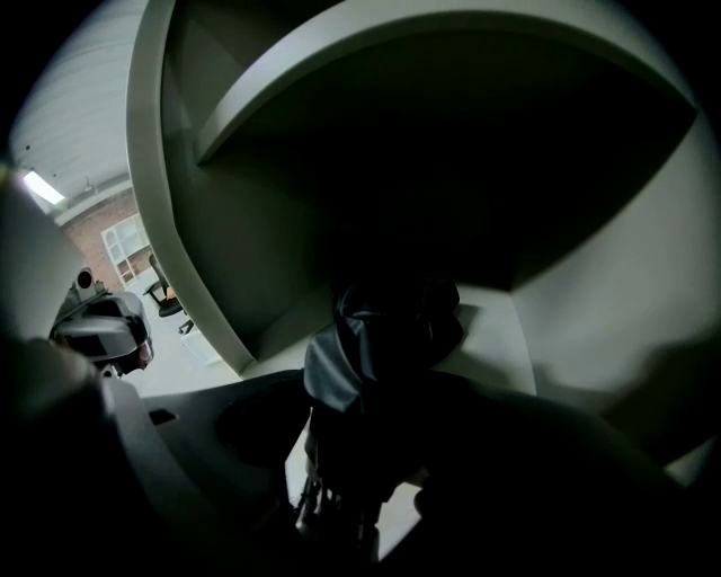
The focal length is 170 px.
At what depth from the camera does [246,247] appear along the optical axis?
15.5cm

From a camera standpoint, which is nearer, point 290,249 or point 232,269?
point 232,269

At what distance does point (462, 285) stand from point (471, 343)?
4.33 inches

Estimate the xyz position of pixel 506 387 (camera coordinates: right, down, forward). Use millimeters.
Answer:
(122, 84, 105)

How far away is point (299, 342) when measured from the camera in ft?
0.568

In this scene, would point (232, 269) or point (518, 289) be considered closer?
point (232, 269)

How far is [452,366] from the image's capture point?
0.435ft

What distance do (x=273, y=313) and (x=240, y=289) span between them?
0.183 ft

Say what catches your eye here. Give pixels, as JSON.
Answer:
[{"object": "black folded umbrella", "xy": [377, 337]}]

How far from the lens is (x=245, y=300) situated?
16.4 cm

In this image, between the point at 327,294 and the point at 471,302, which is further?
the point at 327,294

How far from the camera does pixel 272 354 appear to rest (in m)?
0.160

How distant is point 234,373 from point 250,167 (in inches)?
8.29

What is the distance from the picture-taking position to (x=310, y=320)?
20.0 centimetres

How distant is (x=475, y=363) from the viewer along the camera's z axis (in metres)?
0.131

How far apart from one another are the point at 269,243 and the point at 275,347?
0.382 ft

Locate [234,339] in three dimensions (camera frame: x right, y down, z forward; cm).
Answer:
(-11.6, 4.9, 13.2)

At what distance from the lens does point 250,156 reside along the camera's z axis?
130 millimetres
